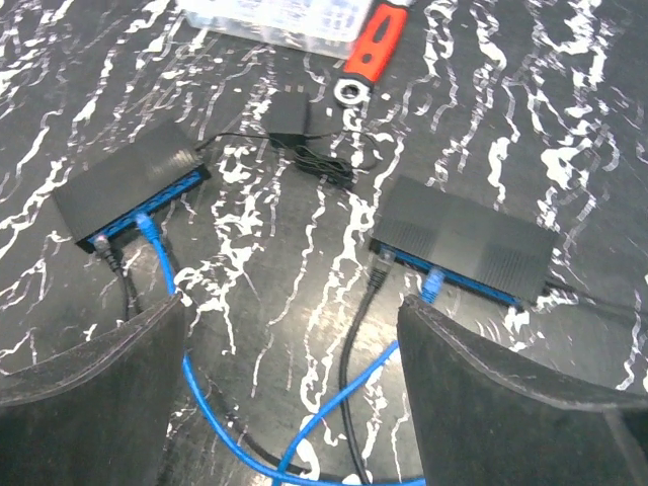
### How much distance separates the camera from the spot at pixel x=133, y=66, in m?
0.482 meters, roughly.

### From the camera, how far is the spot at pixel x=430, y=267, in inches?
The depth is 14.6 inches.

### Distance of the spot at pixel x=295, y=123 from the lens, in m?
0.420 meters or so.

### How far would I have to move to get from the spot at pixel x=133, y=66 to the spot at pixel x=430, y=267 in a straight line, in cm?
approx 39.1 centimeters

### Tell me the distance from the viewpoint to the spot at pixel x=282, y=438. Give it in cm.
34.6 centimeters.

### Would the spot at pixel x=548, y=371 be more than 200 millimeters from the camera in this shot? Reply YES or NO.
NO

